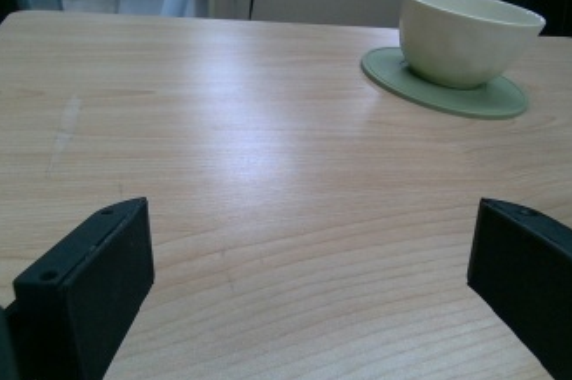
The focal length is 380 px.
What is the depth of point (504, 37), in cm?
29.6
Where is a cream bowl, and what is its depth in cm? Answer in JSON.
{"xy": [468, 33], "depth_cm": 29.7}
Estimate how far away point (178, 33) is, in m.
0.383
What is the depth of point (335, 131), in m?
0.268
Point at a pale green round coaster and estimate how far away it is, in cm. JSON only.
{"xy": [494, 101], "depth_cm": 33.9}
